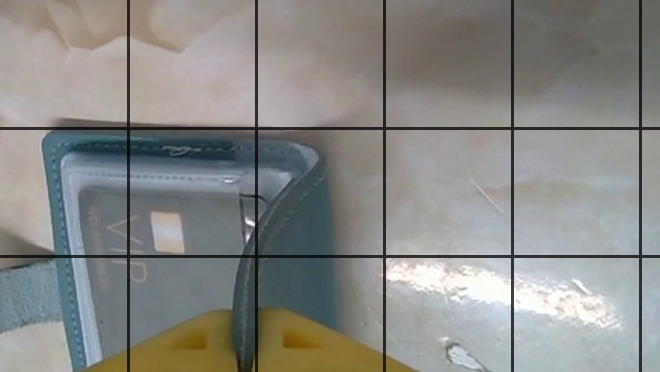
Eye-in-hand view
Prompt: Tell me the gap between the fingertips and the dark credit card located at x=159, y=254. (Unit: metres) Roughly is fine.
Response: 0.07

